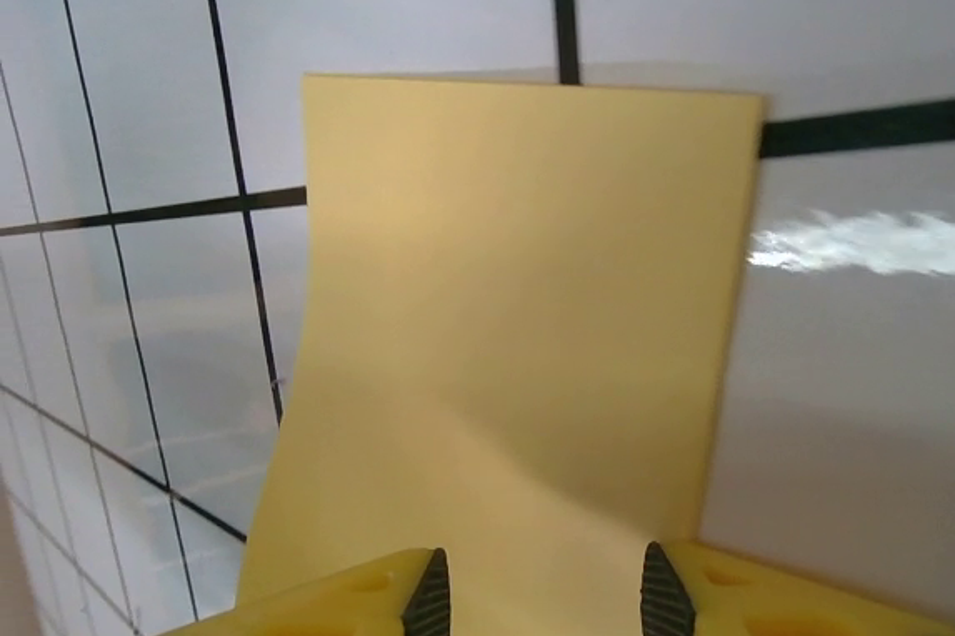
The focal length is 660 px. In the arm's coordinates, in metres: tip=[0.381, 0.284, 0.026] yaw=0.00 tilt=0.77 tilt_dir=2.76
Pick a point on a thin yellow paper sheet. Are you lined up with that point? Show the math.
Thin yellow paper sheet: pixel (527, 247)
Spot straight below the gripper: (601, 544)
Error right in the picture ≈ -0.012 m
Error up in the picture ≈ 0.045 m
Picture right, in the arm's axes = (cos(yaw), sin(yaw)) = (cos(0.00), sin(0.00)) = (1.000, 0.000)
Picture up, in the arm's axes = (-sin(yaw), cos(yaw)) = (0.000, 1.000)
Move = error right × picture right + error up × picture up = -0.012 × (1.000, 0.000) + 0.045 × (0.000, 1.000) = (-0.012, 0.045) m
New position = tip + move = (0.381, 0.284) + (-0.012, 0.045) = (0.369, 0.329) m
Distance to move = √((-0.012)² + 0.045²) = 0.047 m
Lined up (within 0.02 m)? 0.047 ≥ 0.02, so no
